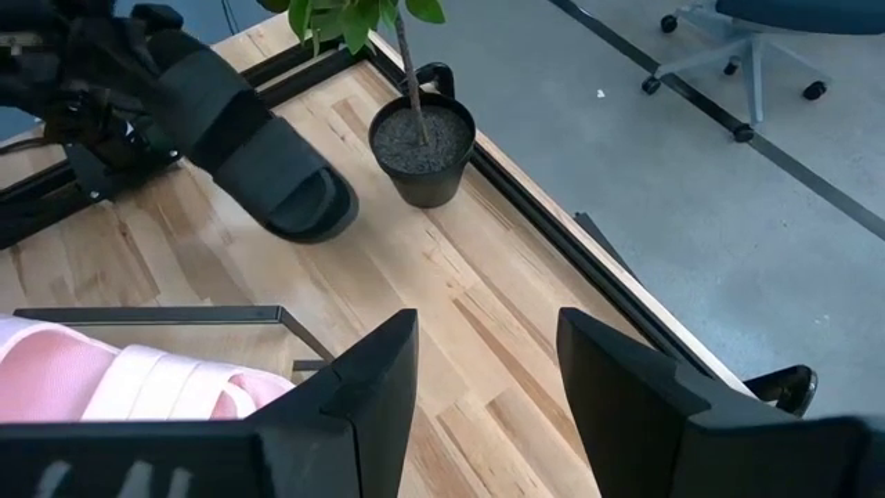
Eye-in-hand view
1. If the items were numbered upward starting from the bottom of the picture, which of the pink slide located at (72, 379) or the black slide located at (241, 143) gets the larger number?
the black slide
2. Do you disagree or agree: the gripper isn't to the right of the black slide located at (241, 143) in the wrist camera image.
disagree
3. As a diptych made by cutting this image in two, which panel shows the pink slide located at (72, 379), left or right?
left
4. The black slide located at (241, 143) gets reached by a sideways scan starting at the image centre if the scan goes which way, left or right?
left
